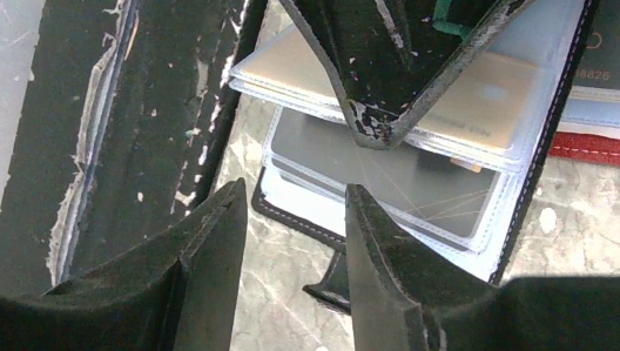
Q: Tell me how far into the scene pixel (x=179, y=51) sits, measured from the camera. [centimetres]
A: It's roughly 23.5 cm from the lens.
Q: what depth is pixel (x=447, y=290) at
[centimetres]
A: Depth: 7.4 cm.
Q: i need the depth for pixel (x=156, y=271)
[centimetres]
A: Around 8.4 cm.
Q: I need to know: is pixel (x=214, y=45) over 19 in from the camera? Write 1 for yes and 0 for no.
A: 0
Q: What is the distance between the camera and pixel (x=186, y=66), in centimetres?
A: 23.5 cm or so.
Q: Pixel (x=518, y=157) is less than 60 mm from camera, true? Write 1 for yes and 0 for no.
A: 0
